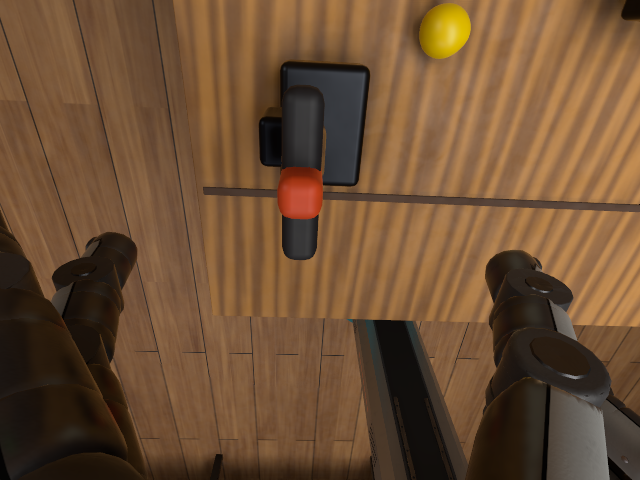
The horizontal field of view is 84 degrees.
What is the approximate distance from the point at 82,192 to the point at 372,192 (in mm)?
1347

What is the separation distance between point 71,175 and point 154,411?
4.682 ft

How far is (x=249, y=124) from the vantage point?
45.3 cm

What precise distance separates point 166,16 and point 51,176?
0.754 m

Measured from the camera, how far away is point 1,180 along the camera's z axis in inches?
53.57

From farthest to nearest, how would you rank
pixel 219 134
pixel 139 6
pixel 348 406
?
pixel 348 406
pixel 139 6
pixel 219 134

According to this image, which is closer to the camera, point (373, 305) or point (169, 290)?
point (373, 305)

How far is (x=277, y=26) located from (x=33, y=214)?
1522mm

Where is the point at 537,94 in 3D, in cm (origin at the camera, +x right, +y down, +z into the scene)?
(27.1, -18.1, 44.2)

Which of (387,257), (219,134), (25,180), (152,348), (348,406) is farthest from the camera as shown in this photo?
(348,406)

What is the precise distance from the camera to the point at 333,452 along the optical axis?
229.5 cm

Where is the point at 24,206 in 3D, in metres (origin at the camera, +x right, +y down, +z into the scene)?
(-1.179, -0.134, 1.415)

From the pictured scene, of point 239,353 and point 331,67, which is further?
point 239,353

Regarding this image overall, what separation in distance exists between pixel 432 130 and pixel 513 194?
0.521 ft

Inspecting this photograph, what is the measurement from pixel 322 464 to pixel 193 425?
0.895 m

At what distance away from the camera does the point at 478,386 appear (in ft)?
6.568

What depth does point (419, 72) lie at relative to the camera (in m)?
0.427

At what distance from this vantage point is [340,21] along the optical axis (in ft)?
1.311

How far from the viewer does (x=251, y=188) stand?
49.6 centimetres

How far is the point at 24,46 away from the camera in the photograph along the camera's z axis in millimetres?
1143

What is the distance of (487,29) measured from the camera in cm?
40.6

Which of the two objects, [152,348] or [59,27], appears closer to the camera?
[59,27]

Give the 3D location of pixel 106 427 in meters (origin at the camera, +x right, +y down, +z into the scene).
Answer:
(-0.027, 0.024, 0.046)
